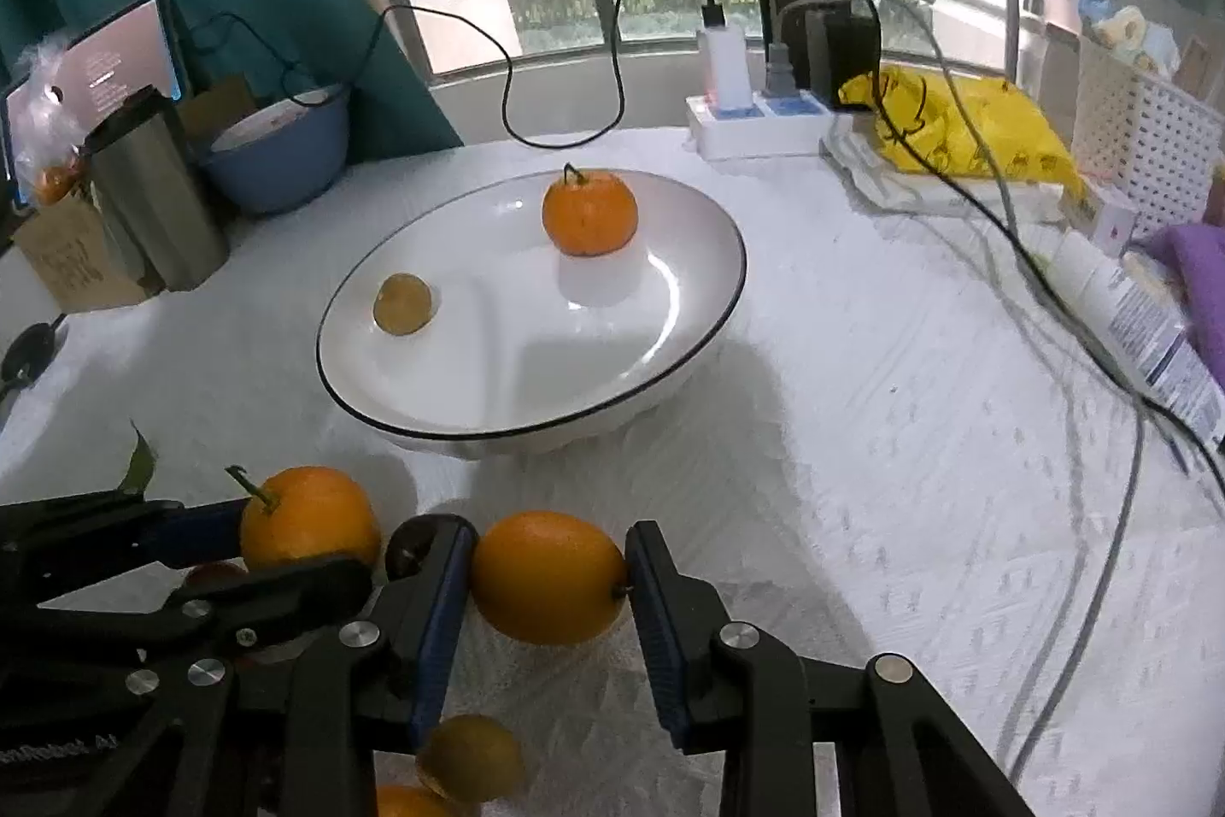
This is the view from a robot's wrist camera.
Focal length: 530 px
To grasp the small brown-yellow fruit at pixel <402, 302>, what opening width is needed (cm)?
I'd put it at 2.7 cm.

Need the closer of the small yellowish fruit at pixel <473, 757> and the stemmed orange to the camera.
The small yellowish fruit is nearer the lens.

